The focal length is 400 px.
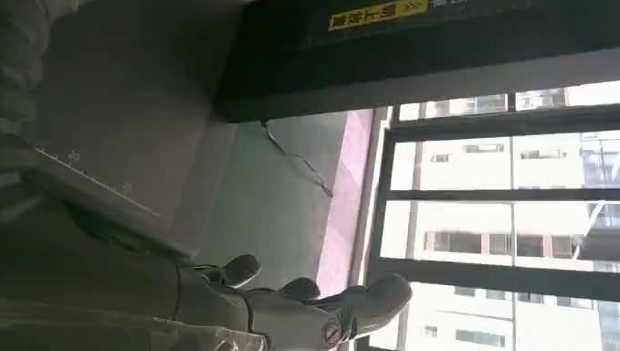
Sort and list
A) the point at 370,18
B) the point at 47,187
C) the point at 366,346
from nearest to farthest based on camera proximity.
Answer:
the point at 47,187 < the point at 370,18 < the point at 366,346

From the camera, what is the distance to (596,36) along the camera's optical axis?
25.3 cm

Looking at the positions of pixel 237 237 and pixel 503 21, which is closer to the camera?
pixel 503 21

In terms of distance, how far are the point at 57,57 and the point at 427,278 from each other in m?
2.149

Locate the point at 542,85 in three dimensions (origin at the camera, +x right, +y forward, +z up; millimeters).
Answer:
(164, 279, 63)

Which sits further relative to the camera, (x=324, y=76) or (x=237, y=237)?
(x=237, y=237)

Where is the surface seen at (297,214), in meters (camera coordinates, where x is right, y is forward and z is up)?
(-0.020, 0.601, -0.059)

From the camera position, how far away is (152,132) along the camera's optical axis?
1.061 ft

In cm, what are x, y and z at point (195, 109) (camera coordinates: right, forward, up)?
(-10.7, 36.9, 6.2)

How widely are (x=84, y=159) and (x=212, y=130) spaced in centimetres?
13.8

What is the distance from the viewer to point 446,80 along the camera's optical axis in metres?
0.296

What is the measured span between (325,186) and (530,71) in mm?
445

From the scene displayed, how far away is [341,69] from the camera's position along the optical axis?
335 millimetres

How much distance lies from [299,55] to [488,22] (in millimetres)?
159

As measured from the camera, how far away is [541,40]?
0.267m

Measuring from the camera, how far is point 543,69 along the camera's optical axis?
0.268m

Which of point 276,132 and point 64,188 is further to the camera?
point 276,132

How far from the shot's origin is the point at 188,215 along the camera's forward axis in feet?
1.194

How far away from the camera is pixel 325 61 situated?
0.347m

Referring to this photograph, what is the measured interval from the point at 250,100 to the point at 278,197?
0.208 meters

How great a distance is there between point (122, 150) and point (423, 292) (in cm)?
210.6

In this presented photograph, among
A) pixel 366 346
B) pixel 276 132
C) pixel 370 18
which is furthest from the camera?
pixel 366 346

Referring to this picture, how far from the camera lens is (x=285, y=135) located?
563 mm
